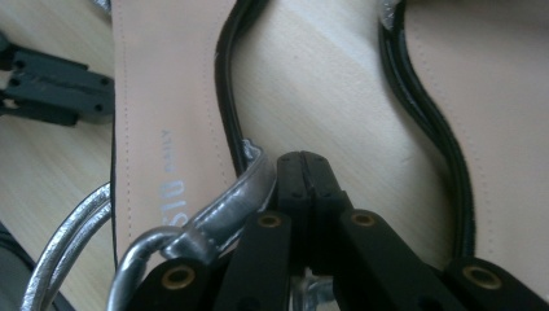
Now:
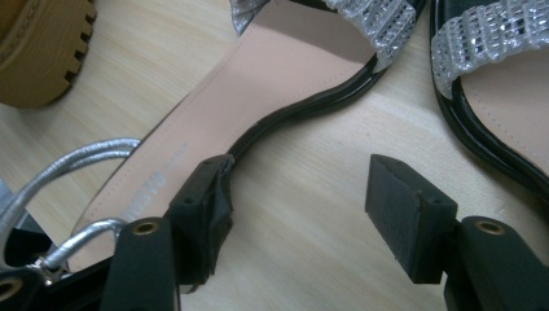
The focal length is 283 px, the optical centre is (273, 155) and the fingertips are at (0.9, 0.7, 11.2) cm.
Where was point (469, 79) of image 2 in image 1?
[414, 9]
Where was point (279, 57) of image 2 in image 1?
out of view
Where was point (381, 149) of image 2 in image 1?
[305, 77]
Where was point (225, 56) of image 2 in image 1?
out of view
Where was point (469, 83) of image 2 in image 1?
[412, 13]
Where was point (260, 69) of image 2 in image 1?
out of view
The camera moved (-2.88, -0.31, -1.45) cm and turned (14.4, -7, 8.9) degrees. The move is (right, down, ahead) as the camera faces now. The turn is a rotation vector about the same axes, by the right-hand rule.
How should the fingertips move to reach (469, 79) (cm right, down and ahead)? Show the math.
In image 1: (414, 9)
Lens distortion: small
Without the rotation = (414, 9) rotated by (-14.4, 7, -8.9) degrees = (424, 63)
Shift in x = 424 - 469 = -45 px
Pixels from centre = 424 - 273 = 151 px
Depth = (focal length · move right - pixels from centre · move ahead) / shift = (283 · (-2.88) - 151 · (-1.45)) / (-45) = (-815.04 - (-218.95)) / (-45) = -596.09 / (-45) = 13.2 cm
Right of the camera = (x - centre x) · depth / focal length = (469 - 273) · 13.2 / 283 = 9.1 cm
Down from the camera = (y - centre y) · depth / focal length = (79 - 155) · 13.2 / 283 = -3.5 cm
From the fingertips = (right, down, depth) - fingertips = (9.1, -3.5, 13.2) - (0.9, 0.7, 11.2) = (8.2, -4.2, 2.0) cm
Would closing now pinch that exact spot? no
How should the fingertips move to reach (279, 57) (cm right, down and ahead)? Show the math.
In image 1: out of view, so can't triangulate
Estimated depth ≈ 17.4 cm
Right of the camera = (x - centre x) · depth / focal length = (279 - 273) · 17.4 / 283 = 0.4 cm
Down from the camera = (y - centre y) · depth / focal length = (57 - 155) · 17.4 / 283 = -6.0 cm
From the fingertips = (right, down, depth) - fingertips = (0.4, -6.0, 17.4) - (0.9, 0.7, 11.2) = (-0.5, -6.7, 6.2) cm
Would closing now pinch that exact spot? no
